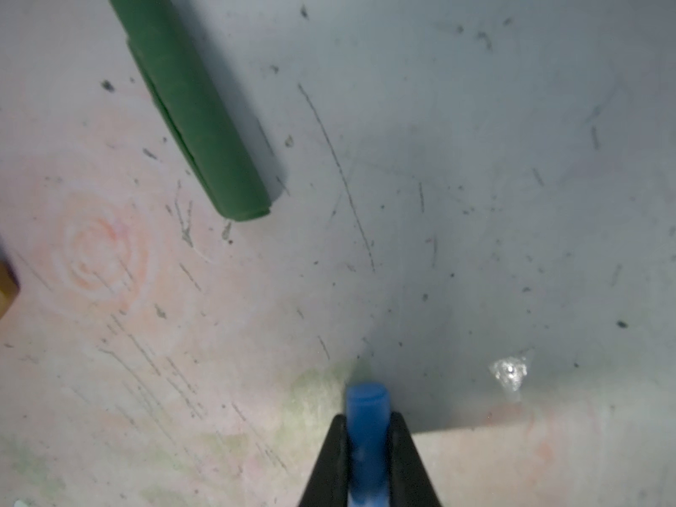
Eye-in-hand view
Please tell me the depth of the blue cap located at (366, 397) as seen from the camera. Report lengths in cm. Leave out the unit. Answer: 8.3
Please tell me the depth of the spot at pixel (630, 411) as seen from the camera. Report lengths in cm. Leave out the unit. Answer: 7.5
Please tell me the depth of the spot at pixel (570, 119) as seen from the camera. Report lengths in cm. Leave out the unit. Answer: 6.5
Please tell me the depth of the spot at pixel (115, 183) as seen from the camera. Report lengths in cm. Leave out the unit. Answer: 9.8
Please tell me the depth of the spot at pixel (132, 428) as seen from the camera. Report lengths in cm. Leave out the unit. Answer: 12.0
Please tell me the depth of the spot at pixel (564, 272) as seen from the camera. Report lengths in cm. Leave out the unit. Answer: 7.2
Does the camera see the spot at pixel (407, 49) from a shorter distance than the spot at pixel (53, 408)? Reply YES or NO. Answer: YES
